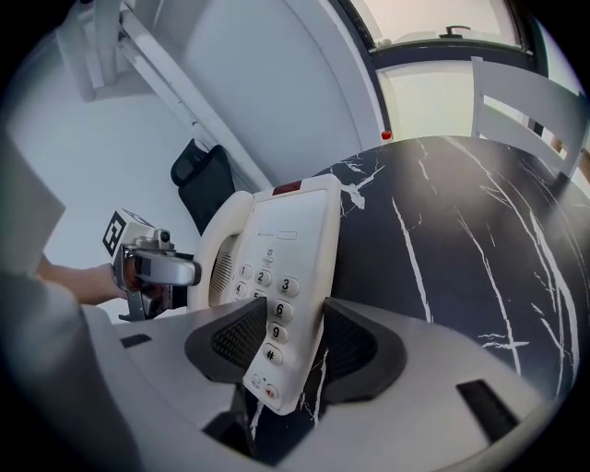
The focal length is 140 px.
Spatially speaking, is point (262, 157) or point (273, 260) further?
point (262, 157)

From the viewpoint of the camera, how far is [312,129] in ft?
1.903

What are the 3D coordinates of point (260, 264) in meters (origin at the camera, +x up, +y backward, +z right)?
(-0.026, -0.117, -0.030)

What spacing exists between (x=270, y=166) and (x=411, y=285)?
1008 millimetres

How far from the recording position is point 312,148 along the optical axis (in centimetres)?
67.4

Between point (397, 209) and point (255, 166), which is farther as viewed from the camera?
point (255, 166)

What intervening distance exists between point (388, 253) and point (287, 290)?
0.102 m

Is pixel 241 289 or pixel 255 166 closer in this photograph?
pixel 241 289

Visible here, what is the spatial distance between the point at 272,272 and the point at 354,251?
0.294 feet

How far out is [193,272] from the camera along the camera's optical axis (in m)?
0.116

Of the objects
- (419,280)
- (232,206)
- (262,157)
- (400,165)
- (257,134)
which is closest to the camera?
(419,280)

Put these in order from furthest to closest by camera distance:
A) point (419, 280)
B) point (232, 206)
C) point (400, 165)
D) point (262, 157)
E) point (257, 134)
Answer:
point (262, 157), point (257, 134), point (400, 165), point (232, 206), point (419, 280)

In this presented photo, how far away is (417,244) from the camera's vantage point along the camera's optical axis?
110mm

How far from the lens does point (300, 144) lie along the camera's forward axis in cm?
68.0

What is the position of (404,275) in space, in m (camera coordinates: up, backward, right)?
(-0.037, -0.103, 0.096)

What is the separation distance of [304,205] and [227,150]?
759mm

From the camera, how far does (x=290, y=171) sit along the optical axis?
0.887 meters

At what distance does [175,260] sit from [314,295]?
0.440ft

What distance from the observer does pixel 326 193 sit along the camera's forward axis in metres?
0.110

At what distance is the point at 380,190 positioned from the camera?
169mm

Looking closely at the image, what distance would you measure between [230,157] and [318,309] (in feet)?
2.678

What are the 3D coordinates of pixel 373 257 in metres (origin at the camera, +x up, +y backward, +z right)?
(-0.024, -0.128, 0.078)

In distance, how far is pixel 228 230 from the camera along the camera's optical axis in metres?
0.134
